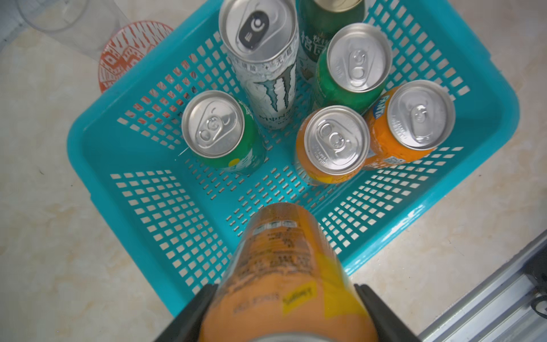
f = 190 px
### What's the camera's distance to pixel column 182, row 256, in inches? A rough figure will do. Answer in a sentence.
The z-distance from the camera to pixel column 182, row 256 is 8 inches.

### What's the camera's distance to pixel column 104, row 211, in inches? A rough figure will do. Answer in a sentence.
The z-distance from the camera to pixel column 104, row 211 is 7 inches.

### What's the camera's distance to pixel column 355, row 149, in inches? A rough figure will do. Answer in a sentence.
The z-distance from the camera to pixel column 355, row 149 is 6 inches.

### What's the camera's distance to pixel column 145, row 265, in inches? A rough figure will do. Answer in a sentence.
The z-distance from the camera to pixel column 145, row 265 is 7 inches.

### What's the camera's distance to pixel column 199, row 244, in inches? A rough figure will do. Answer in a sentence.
The z-distance from the camera to pixel column 199, row 244 is 9 inches.

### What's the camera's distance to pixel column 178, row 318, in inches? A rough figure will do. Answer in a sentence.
The z-distance from the camera to pixel column 178, row 318 is 3 inches.

